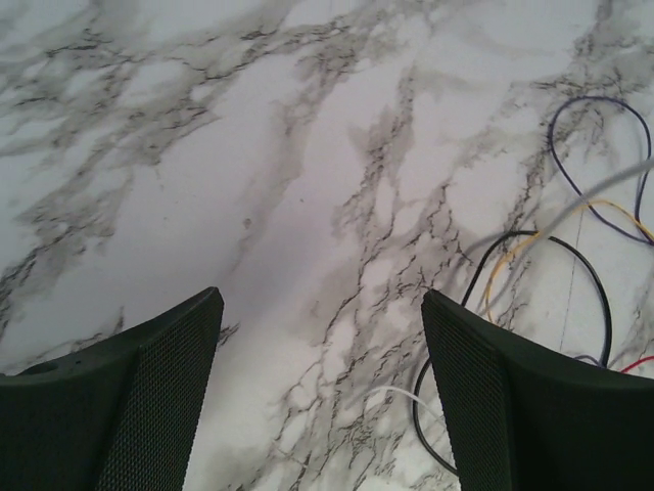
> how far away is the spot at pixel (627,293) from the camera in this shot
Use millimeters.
253 mm
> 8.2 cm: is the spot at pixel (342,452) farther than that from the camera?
Yes
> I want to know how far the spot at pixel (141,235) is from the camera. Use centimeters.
21 cm
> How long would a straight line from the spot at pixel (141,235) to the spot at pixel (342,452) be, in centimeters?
15 cm
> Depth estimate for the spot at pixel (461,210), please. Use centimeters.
25 cm
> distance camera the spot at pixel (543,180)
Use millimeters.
262 mm
